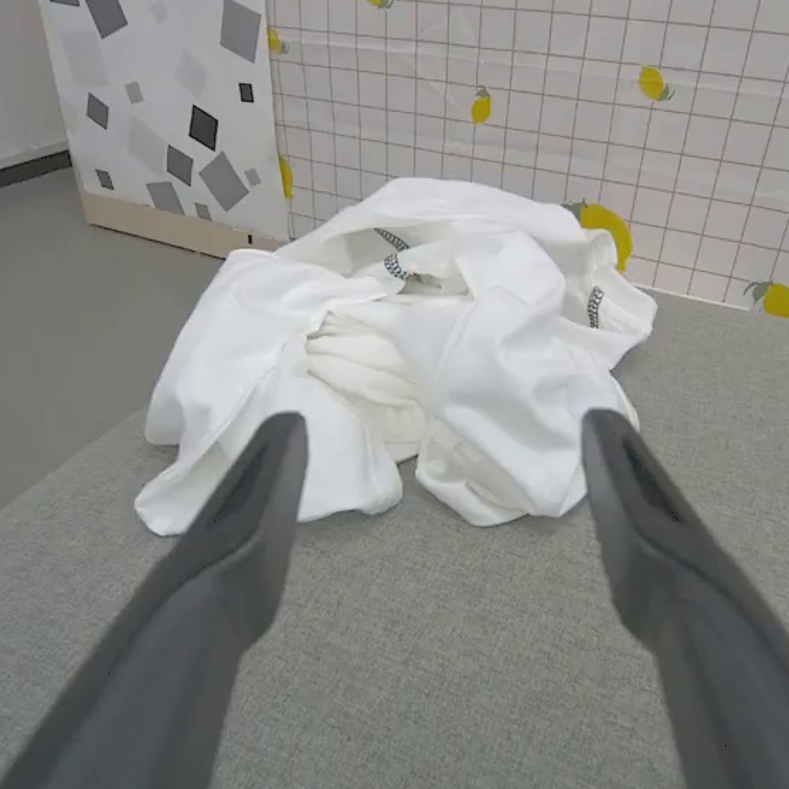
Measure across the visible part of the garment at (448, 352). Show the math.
Real span ≈ 24.3 cm
Edge pixels: (169, 360), (631, 347)
Apparent span = √((631 - 169)² + (360 - 347)²) = 462 px
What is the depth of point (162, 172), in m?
1.360
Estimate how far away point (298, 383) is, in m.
0.303
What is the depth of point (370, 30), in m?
1.020
